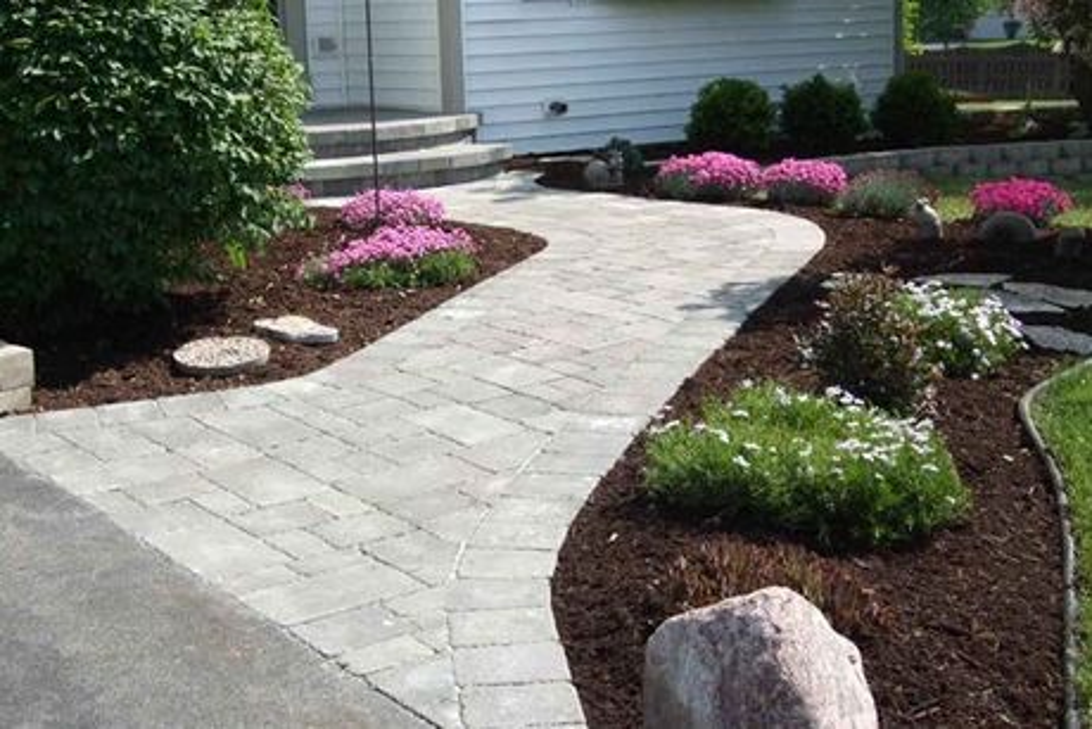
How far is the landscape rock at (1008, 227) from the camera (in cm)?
928.9
